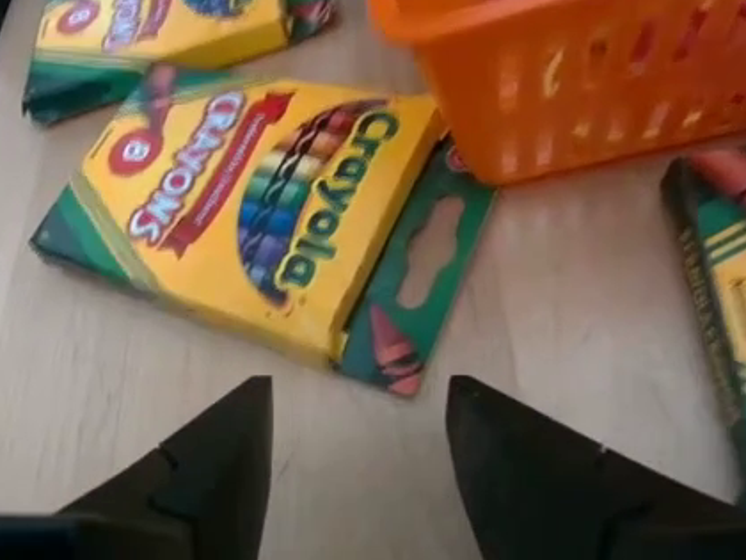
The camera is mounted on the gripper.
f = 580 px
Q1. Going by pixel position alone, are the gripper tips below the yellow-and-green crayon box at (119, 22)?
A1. yes

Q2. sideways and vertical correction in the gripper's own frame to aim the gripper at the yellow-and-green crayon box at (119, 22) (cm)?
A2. left: 7.7cm; up: 7.7cm

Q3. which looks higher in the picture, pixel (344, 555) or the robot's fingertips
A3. the robot's fingertips

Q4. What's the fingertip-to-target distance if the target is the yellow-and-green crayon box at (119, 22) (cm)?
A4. 17.0cm

